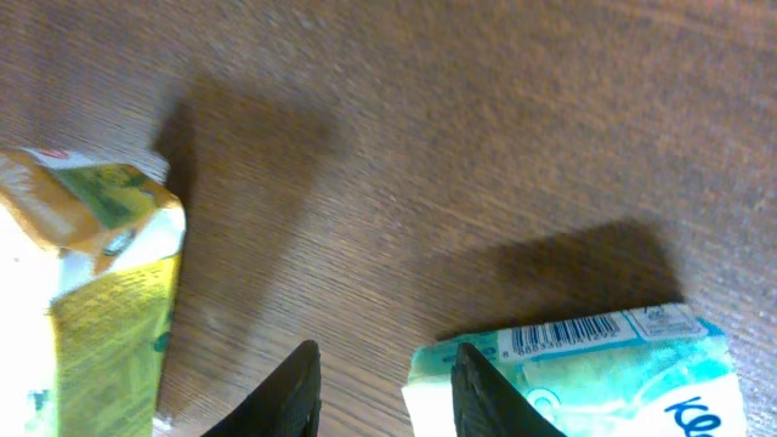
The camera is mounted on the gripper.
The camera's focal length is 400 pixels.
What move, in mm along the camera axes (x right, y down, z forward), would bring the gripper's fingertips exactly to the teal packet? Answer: 56, 1, -3
